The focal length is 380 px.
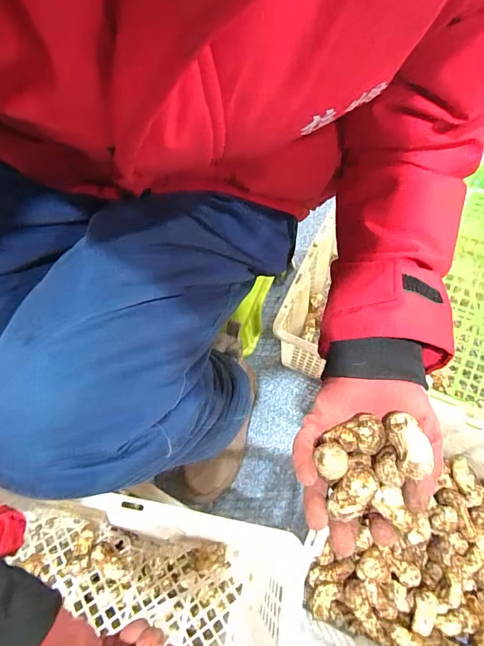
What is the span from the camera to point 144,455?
0.26 metres

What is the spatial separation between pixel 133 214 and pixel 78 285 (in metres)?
0.08

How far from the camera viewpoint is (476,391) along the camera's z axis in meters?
0.64

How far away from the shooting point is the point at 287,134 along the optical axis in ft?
0.75

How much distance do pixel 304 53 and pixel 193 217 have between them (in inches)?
6.45

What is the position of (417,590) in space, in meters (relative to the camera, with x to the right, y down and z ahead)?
(0.249, 0.381, 0.536)

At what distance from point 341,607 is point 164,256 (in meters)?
0.57

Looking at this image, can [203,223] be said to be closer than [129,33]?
No

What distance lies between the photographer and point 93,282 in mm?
269

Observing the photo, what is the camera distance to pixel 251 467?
26.40 inches

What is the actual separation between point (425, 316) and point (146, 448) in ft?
0.75

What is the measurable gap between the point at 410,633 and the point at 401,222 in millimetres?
544

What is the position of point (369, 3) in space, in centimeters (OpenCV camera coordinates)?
(5.5, -13.7, 16.9)

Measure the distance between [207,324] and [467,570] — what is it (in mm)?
549

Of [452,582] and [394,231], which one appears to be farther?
[452,582]

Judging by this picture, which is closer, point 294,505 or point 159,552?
point 159,552

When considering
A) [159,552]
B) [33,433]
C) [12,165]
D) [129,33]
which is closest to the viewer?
[129,33]

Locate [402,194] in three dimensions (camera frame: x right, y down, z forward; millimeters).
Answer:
(132, -106, 321)

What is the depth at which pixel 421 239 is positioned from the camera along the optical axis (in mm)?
320

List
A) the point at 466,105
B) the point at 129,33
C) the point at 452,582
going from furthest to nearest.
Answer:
the point at 452,582 > the point at 466,105 > the point at 129,33

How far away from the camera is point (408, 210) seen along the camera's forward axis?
1.056 feet

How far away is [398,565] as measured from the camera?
0.54m

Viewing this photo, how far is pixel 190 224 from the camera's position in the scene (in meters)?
0.32
